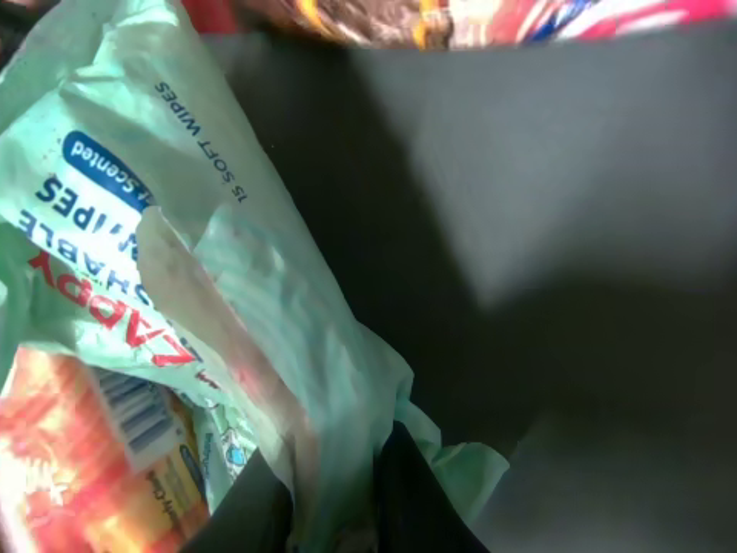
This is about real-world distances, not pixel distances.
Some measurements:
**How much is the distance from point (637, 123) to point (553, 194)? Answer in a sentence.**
The distance from point (637, 123) to point (553, 194) is 2.3 centimeters.

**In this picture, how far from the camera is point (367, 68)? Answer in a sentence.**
Point (367, 68) sits 13.1 centimeters from the camera.

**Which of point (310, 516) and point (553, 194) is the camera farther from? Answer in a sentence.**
Between point (553, 194) and point (310, 516), the one that lies farther from the camera is point (553, 194).

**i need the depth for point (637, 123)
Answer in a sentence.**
Point (637, 123) appears at a camera distance of 11.9 centimeters.

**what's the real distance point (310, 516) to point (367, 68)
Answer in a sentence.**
distance from point (310, 516) to point (367, 68) is roughly 10.8 centimeters

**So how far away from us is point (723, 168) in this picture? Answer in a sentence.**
The depth of point (723, 168) is 11.6 centimeters.

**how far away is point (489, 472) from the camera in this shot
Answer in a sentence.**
Point (489, 472) sits 11.6 centimeters from the camera.

